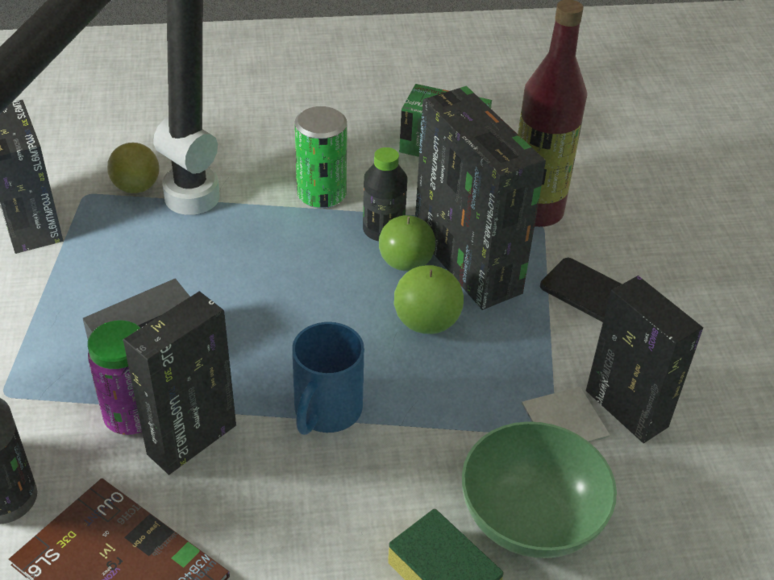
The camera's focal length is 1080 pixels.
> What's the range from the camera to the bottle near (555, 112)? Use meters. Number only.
1.29
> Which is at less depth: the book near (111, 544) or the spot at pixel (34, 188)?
book near (111, 544)
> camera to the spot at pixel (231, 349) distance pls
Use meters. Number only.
1.25
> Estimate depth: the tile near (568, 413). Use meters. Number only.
1.19
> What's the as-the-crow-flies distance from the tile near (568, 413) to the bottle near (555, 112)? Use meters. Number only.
0.36
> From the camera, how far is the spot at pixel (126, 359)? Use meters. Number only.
1.07
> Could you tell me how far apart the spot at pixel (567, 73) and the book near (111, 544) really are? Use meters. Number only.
0.73
